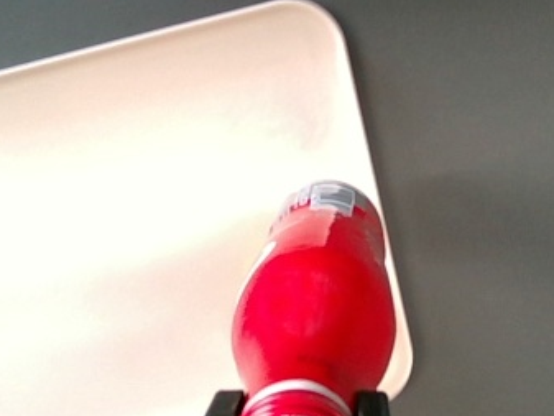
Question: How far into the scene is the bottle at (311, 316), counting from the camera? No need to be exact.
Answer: 16 centimeters

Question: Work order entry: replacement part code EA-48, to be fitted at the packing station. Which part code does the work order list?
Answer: The work order lists part code EA-48.

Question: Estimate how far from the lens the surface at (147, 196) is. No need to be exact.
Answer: 42 centimeters

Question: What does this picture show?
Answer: It shows a gripper holding a red bottle over a pale tray on a grey surface.

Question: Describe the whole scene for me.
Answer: A red bottle is held between two dark gripper fingers at the bottom edge of the view. It is over the right side of a pale, round-cornered tray, which rests on a plain dark grey surface. Bright light washes out part of the tray.

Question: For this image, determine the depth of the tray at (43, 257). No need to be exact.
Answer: 44 centimeters

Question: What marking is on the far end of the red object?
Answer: A pale rectangular printed patch

